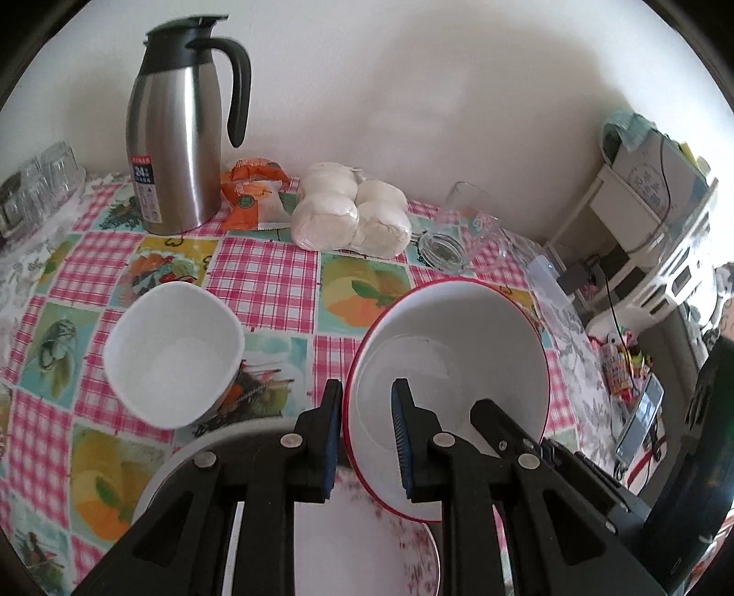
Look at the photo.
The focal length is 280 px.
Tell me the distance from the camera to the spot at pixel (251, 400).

approx. 22.5 centimeters

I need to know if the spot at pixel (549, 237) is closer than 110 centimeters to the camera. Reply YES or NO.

YES

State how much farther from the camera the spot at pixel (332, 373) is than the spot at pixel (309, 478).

approx. 19.6 centimeters

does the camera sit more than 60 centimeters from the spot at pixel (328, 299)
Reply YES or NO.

NO

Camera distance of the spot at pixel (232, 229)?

approx. 30.3 centimeters

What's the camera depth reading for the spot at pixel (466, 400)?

approx. 16.4 centimeters

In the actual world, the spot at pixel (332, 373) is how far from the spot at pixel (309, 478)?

approx. 19.7 centimeters

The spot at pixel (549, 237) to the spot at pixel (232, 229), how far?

approx. 73.3 centimeters

